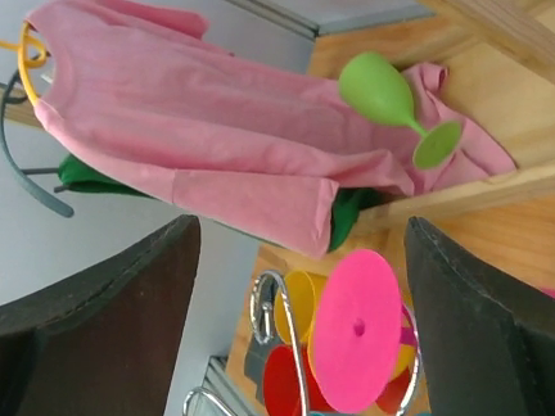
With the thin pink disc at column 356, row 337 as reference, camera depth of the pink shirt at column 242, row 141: farther.
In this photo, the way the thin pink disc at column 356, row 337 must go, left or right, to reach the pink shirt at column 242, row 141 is left.
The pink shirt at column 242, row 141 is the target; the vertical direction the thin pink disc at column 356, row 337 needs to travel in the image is up.
